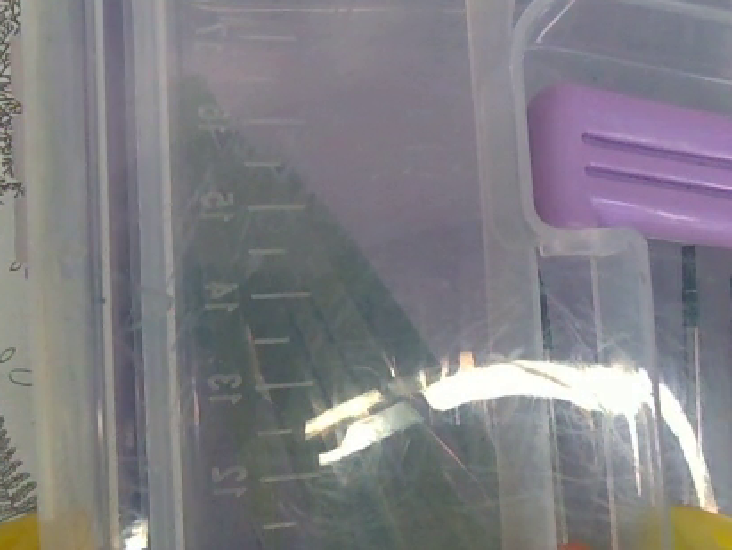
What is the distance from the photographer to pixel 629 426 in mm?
101

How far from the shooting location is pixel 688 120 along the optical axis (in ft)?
0.368

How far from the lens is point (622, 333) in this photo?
0.339ft

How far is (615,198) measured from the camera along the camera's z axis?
0.106 metres

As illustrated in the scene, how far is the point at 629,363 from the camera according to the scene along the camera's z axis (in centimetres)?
10.3

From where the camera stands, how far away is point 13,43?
0.187 metres

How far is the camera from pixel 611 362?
0.336 ft

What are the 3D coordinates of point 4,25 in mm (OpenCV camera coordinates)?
(-98, -68, 187)

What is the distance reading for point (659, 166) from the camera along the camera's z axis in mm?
110

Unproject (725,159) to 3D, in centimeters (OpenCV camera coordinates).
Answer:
(5.9, -1.9, 11.4)

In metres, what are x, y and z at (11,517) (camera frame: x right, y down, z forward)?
(-0.093, 0.063, 0.176)

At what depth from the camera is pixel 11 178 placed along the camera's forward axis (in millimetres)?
184

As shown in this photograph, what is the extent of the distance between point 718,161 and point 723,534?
0.061m
